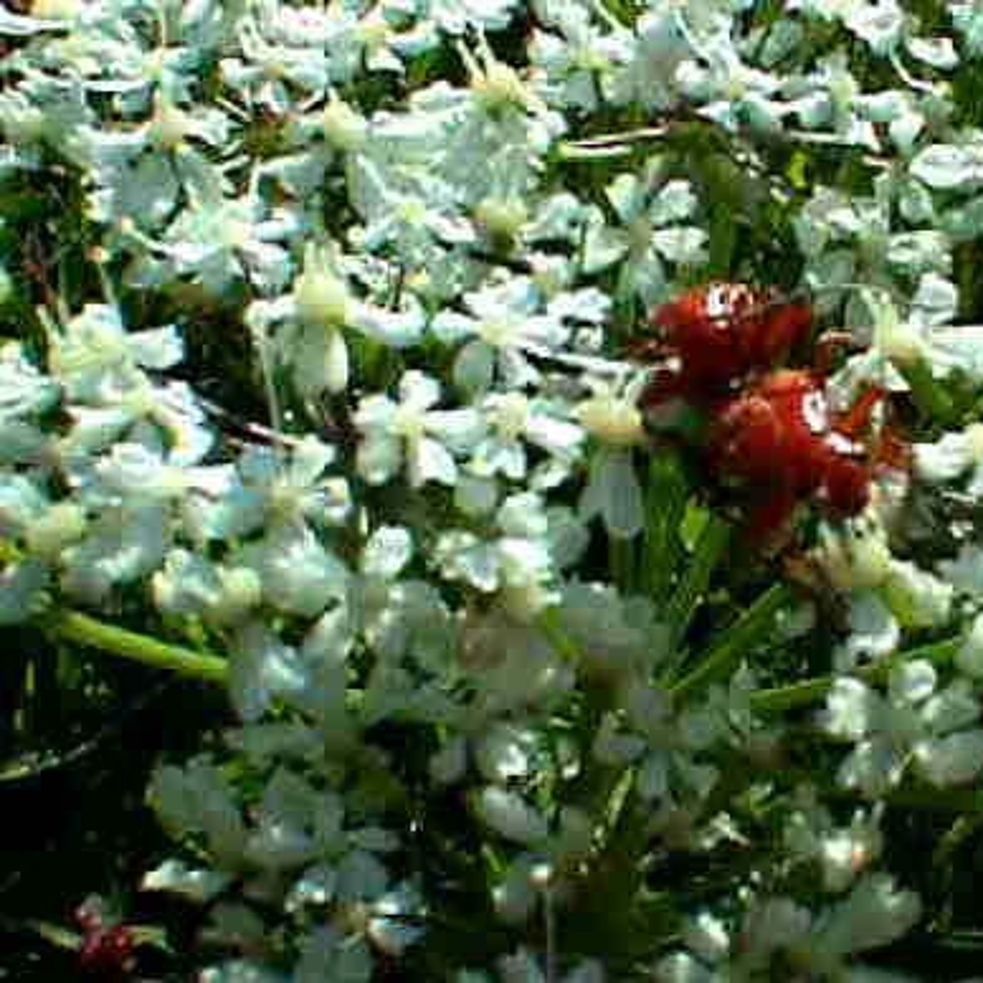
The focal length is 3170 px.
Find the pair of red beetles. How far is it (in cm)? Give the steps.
Pixel: (768, 404)
Edge pixels: (675, 300), (862, 510)
Size in pixels = sqrt((862 - 675)^2 + (510 - 300)^2) = 281 px
Real size: about 1.1 cm
Depth = focal length * real size / size in pixels = 3170 * 1.1 / 281 = 12.4 cm
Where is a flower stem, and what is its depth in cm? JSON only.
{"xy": [133, 647], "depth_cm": 12.2}
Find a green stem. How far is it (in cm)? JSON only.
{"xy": [827, 682], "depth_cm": 12.5}
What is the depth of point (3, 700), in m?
0.150
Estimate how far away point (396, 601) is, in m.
0.121
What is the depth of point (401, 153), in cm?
13.9
